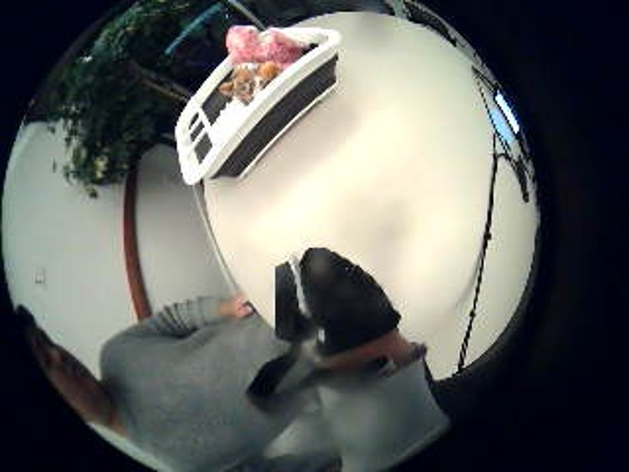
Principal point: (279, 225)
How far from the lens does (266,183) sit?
29.4 cm

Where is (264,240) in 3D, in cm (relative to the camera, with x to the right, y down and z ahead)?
(-2.8, 2.9, 29.3)

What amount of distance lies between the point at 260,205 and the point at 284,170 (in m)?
0.082

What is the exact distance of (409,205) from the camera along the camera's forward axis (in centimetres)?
17.7

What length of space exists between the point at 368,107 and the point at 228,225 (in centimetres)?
37.4

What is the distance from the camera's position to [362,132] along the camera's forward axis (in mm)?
211

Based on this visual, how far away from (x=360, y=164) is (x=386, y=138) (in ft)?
0.217

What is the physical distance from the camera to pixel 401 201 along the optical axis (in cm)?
18.3

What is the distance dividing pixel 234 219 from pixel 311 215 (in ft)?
0.562

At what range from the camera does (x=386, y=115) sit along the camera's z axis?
18.9 centimetres

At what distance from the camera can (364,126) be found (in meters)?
0.209

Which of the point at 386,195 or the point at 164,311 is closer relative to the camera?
the point at 386,195

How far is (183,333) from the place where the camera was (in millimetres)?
327

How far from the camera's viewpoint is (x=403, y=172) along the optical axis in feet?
0.596

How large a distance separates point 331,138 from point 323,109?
0.236ft

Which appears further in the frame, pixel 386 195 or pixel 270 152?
pixel 270 152

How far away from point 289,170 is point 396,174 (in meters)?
0.180

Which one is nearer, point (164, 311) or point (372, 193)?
point (372, 193)

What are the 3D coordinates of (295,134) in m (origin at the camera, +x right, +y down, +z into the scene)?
(0.032, -0.177, 0.268)

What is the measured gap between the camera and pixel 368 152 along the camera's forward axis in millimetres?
209

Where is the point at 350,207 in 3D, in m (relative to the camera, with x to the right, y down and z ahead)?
(0.110, -0.028, 0.220)
